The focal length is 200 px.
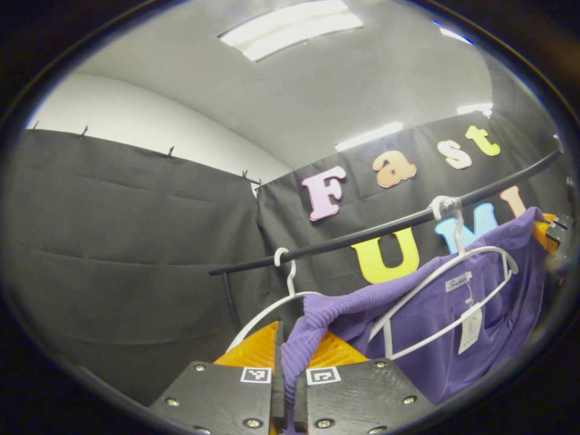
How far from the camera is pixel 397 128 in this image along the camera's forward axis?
2.218 metres

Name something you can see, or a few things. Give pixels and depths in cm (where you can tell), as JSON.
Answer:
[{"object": "rail", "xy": [382, 229], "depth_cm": 23.8}, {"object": "hanger", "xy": [442, 284]}]

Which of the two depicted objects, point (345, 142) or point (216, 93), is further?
point (345, 142)

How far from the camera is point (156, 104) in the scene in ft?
3.322

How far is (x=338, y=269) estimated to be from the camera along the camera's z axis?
35.04 inches

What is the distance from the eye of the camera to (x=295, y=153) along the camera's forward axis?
2643mm

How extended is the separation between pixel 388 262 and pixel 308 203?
0.572 metres

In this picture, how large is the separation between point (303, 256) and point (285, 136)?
228.2 cm

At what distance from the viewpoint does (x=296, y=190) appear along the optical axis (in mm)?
1171

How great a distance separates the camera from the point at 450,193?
27.10 inches

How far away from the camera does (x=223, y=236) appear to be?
951 millimetres

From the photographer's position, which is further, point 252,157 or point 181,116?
point 252,157

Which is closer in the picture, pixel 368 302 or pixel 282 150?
pixel 368 302

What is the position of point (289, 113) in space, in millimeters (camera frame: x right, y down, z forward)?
(3, -1289, 1840)

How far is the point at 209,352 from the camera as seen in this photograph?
0.563 metres

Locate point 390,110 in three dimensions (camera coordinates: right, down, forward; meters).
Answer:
(1.303, -1.557, 1.884)

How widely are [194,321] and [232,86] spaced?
195.0 cm

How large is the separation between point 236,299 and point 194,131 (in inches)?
58.60
